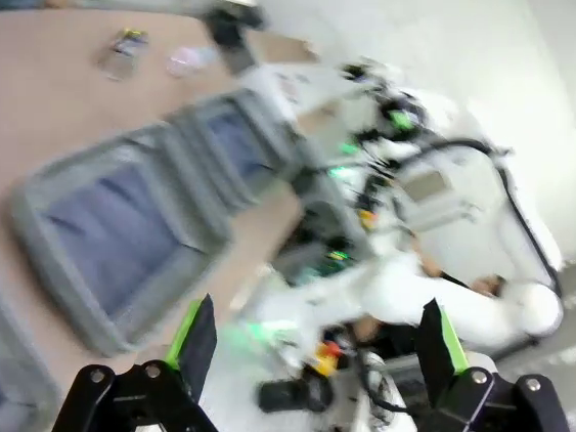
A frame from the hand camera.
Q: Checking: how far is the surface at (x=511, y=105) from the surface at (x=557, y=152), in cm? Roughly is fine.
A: 63
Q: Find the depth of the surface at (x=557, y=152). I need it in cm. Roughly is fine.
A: 275
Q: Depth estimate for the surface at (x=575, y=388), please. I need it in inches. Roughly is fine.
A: 79
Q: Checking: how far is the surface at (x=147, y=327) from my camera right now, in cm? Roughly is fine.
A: 44
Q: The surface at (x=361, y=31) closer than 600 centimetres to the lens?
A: Yes.
